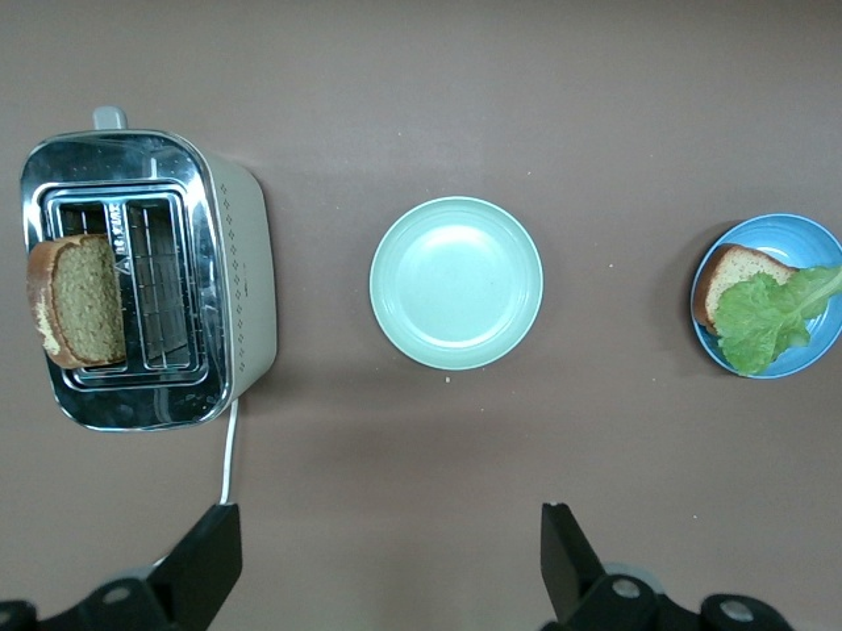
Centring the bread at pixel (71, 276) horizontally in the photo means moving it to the right.
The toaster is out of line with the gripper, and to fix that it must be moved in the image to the right.
